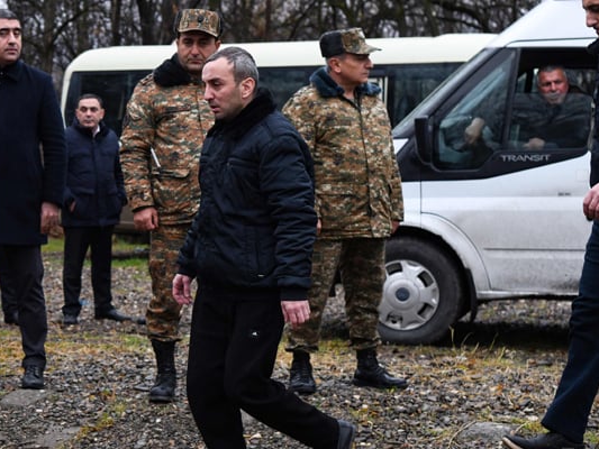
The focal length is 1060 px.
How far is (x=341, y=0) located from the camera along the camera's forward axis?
21.6 m

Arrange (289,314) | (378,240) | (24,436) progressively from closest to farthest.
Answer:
(289,314) < (24,436) < (378,240)

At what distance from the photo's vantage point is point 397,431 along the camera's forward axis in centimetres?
530

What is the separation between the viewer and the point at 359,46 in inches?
236

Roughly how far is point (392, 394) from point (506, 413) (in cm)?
67

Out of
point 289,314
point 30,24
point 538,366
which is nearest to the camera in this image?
point 289,314

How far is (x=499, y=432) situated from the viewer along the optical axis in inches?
205

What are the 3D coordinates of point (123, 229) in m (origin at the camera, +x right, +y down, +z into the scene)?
(-2.70, 0.08, 16.11)

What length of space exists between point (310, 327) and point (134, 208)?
4.08ft

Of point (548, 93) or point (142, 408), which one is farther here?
point (548, 93)

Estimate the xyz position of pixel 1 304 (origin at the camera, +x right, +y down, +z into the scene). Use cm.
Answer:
(-278, 75, 984)

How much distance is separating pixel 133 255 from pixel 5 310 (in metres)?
7.34

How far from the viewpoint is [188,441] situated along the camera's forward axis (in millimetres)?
5083

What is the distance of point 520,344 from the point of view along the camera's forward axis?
8.53 meters

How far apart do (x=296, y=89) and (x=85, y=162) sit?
6338mm

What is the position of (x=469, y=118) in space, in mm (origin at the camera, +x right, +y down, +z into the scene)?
(1250, -782, 7827)

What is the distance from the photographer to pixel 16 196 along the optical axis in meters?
5.90

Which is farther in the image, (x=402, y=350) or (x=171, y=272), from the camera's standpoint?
(x=402, y=350)

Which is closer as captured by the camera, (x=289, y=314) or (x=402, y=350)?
(x=289, y=314)

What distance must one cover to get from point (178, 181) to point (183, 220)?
0.21 meters

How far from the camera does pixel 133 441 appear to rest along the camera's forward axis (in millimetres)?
5077

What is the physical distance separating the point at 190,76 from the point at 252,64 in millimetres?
1440

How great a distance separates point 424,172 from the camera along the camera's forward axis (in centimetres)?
782
